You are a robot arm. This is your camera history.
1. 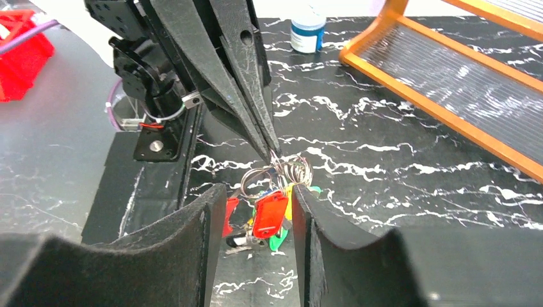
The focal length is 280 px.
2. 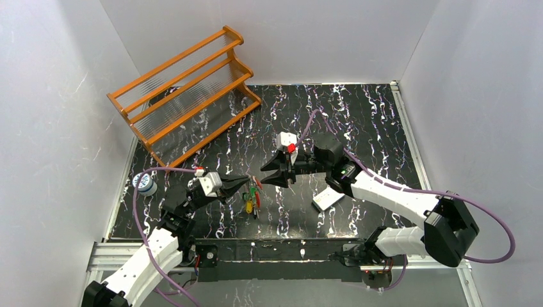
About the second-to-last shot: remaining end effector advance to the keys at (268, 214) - 1.5 centimeters
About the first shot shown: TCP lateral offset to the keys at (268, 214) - right 0.6 centimeters
